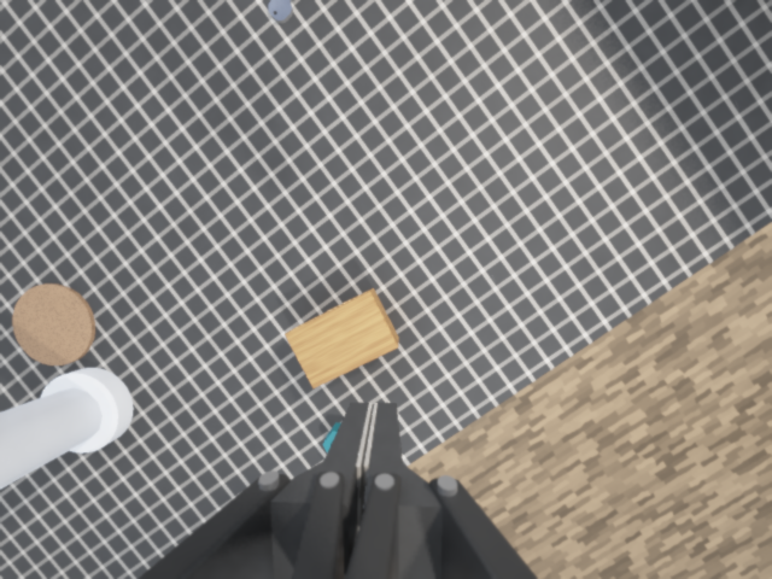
Before grasping the key, does the gripper need to go left? Answer: yes
Which one's closer to my fingers, the block or the coaster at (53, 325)? Answer: the block
Is the surface at (572, 240) less than 57 centimetres from the gripper's fingertips? Answer: yes
For a student exercise: find the displacement, in the gripper frame, from the fingertips to the surface at (568, 24). Answer: 17.6 centimetres right; 30.2 centimetres up; 18.9 centimetres forward
In the image from the wrist camera, what shift lines the gripper up on the surface at (444, 113)? Answer: 5.6 centimetres right; 22.1 centimetres up
Relative to the claw's center line in the wrist camera, how far up or down is the key? Answer: 32.2 centimetres up
Distance from the jaw tips to the key along the approach axis? Answer: approx. 18.5 centimetres
how far is the surface at (444, 113) in front of gripper along the direction its pointing Answer: approx. 18.8 centimetres
